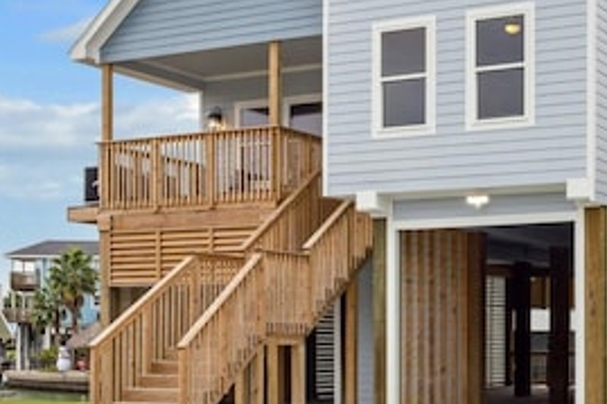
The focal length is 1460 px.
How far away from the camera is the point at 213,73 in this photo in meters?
25.7

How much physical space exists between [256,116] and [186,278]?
22.1 feet

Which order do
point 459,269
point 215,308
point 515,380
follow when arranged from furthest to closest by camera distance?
point 515,380, point 459,269, point 215,308

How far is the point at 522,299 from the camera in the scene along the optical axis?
3134 cm

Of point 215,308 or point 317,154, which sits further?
point 317,154

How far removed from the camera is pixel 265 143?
22.0 m

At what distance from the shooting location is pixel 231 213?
22.2m

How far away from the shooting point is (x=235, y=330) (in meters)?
18.5

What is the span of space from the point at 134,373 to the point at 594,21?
24.1ft

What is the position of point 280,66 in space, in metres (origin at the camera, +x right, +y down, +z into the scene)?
(-0.35, -2.07, 22.37)

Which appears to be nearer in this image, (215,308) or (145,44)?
(215,308)

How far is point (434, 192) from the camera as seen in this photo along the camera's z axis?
65.0 ft

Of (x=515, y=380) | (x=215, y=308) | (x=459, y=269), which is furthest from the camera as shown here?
(x=515, y=380)

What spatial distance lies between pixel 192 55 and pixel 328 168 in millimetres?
4394

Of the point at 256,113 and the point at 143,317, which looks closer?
the point at 143,317

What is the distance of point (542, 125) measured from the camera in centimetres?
1876

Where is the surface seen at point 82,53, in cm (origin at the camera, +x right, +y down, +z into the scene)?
(-358, -242, 2401)

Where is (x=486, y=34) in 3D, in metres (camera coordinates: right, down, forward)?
(2.43, -2.22, 19.32)

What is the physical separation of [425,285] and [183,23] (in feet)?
18.6

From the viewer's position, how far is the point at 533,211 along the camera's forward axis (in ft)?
63.4

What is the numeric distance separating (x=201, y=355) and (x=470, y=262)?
6.00 meters

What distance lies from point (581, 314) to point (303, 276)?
3.76m

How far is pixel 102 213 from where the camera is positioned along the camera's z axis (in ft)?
77.7
